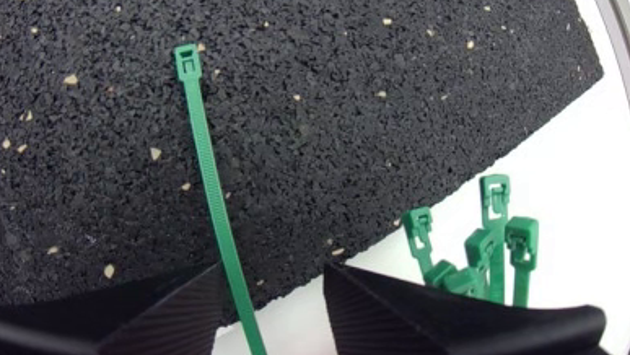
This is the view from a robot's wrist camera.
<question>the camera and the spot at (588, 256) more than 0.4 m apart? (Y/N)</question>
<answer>N</answer>
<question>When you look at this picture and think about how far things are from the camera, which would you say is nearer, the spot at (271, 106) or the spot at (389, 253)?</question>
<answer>spot at (271, 106)</answer>
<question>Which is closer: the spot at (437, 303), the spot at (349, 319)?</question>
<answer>spot at (437, 303)</answer>
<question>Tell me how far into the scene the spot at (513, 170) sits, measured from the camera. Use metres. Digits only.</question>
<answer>0.193</answer>
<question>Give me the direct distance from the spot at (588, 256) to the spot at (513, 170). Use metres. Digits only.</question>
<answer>0.131</answer>
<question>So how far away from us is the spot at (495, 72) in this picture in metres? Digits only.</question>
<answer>0.172</answer>
